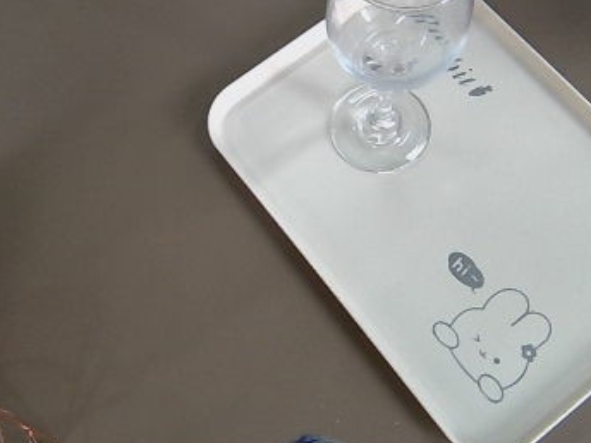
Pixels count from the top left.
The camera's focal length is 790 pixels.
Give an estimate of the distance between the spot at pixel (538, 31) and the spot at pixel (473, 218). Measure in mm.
156
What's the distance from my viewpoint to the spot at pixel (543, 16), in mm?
585
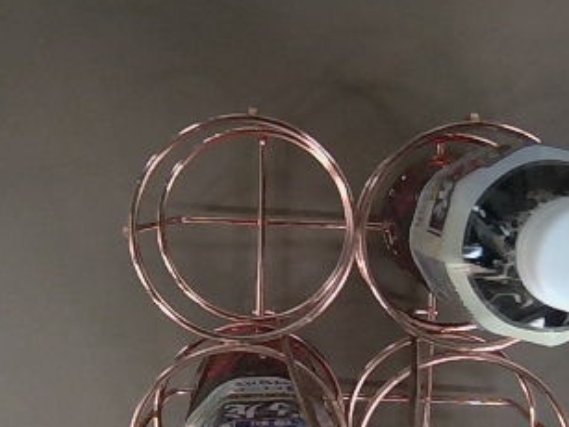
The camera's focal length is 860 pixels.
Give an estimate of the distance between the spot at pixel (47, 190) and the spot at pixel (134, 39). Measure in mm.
90
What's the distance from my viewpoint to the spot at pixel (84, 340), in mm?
458
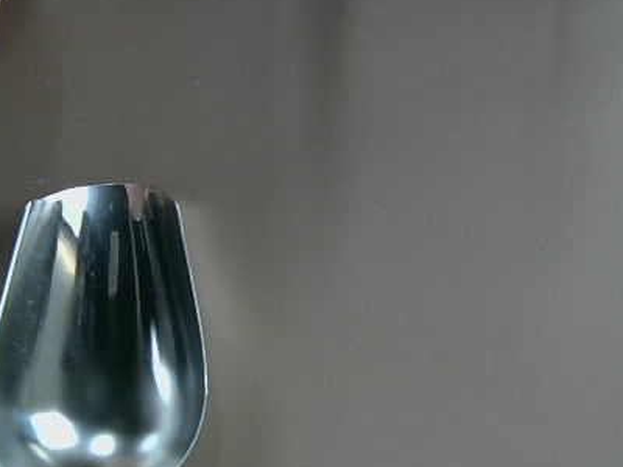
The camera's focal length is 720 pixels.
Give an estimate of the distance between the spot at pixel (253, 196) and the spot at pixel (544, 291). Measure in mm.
147
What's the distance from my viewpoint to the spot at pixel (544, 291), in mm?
336
